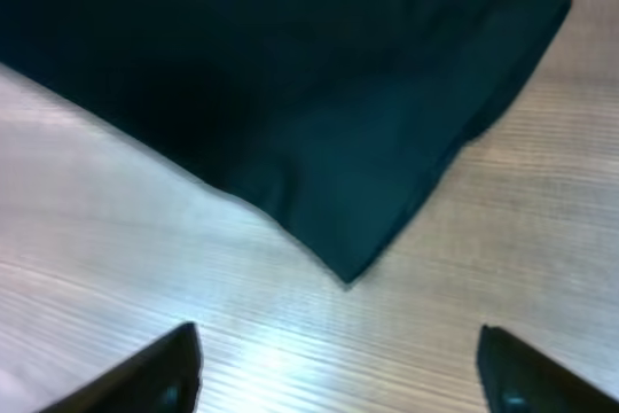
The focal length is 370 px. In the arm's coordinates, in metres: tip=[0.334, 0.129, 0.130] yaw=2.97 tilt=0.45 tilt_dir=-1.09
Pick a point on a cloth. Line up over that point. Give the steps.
Cloth: pixel (313, 101)
Going straight down, the gripper lands at: (413, 246)
Error right in the image ≈ -0.067 m
Error up in the image ≈ 0.092 m
Image right, in the arm's axes = (cos(yaw), sin(yaw)) = (cos(2.97), sin(2.97)) = (-0.985, 0.171)
Image up, in the arm's axes = (-sin(yaw), cos(yaw)) = (-0.171, -0.985)
Move = error right × image right + error up × image up = -0.067 × (-0.985, 0.171) + 0.092 × (-0.171, -0.985) = (0.050, -0.102) m
Target = tip + move = (0.334, 0.129) + (0.050, -0.102) = (0.384, 0.027) m
Distance to move = √(0.050² + (-0.102)²) = 0.114 m
Lined up already (within 0.02 m)? 0.114 ≥ 0.02, so no
